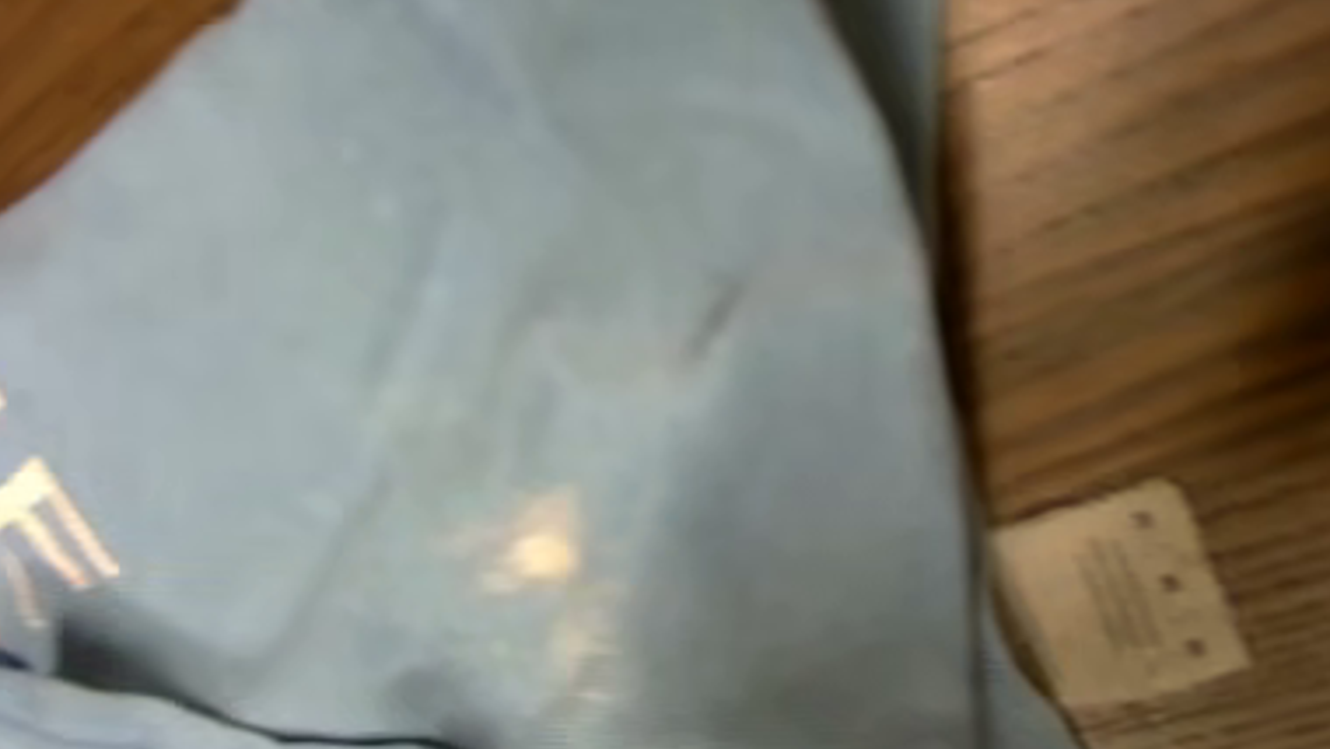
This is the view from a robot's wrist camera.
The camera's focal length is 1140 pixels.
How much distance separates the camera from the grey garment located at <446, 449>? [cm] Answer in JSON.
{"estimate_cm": 16.0}
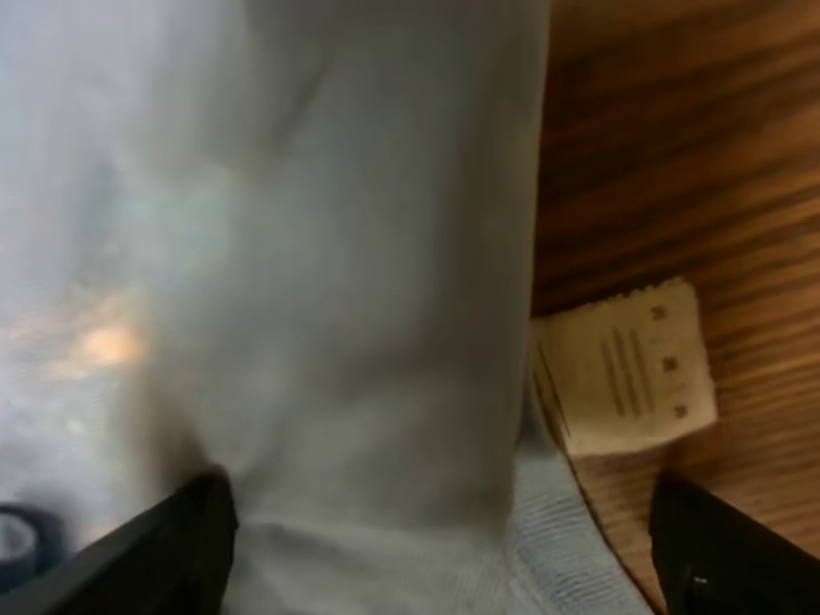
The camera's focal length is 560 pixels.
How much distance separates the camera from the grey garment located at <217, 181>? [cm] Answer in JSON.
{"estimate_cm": 7.5}
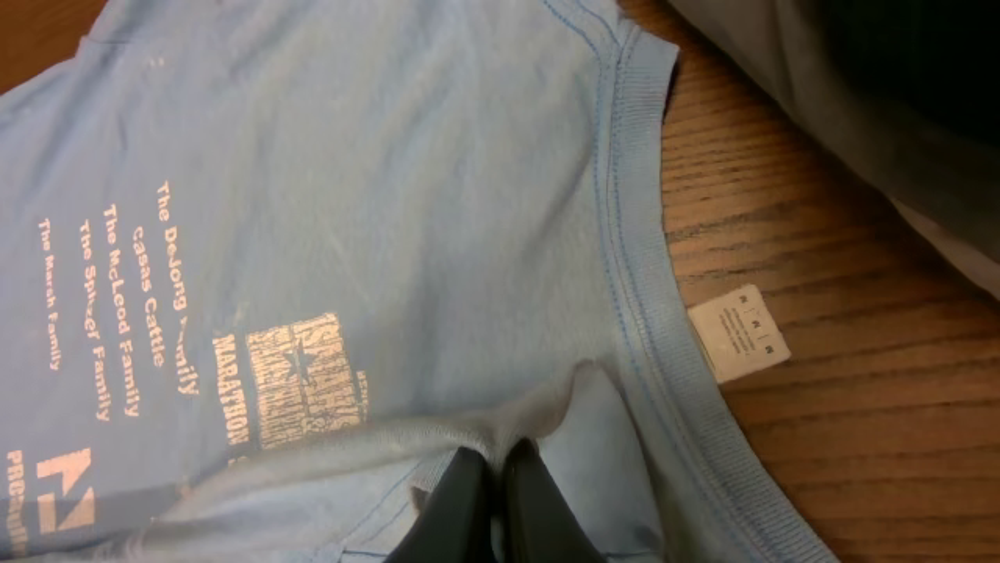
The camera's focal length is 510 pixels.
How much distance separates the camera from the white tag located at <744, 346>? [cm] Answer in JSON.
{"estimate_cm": 16.3}
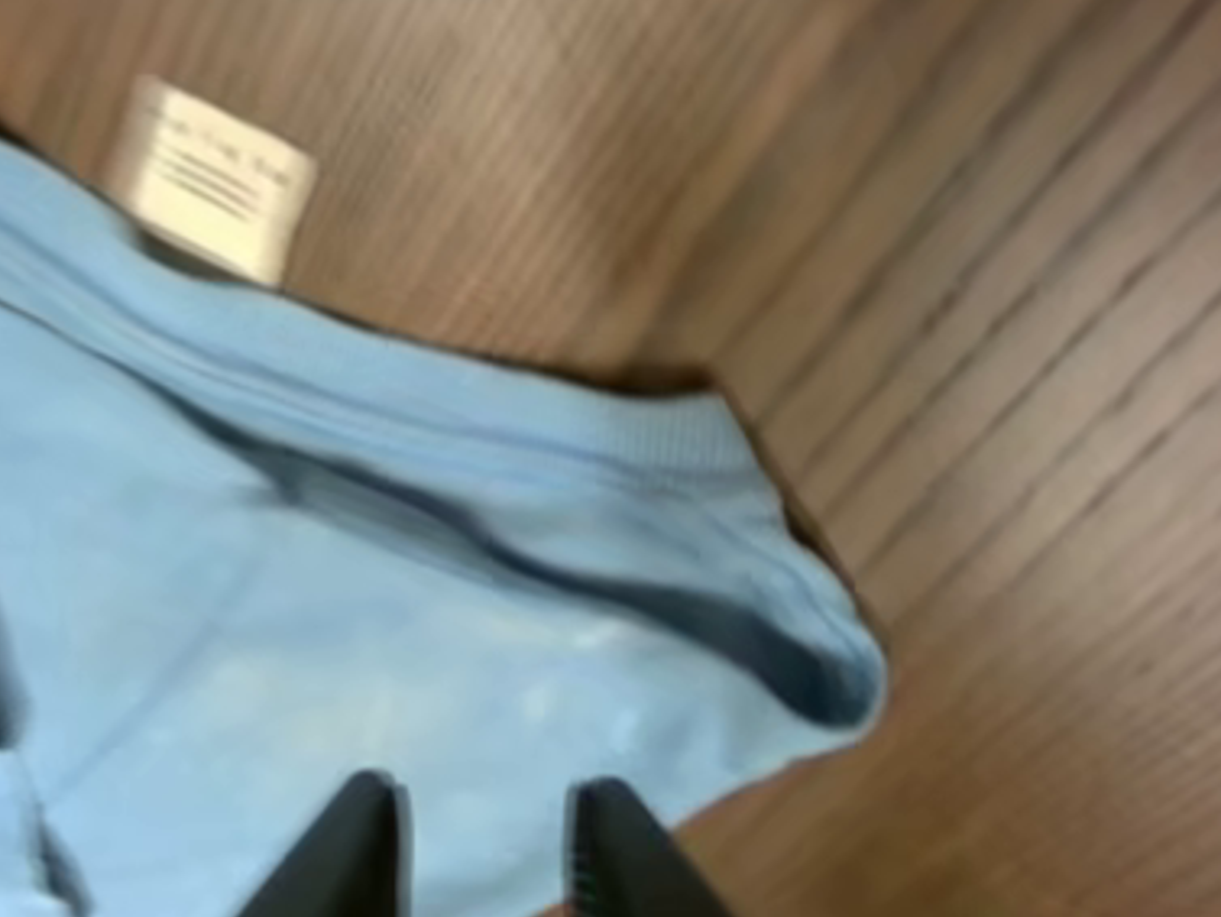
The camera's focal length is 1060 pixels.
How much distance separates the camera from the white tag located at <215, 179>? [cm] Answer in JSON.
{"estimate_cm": 16.4}
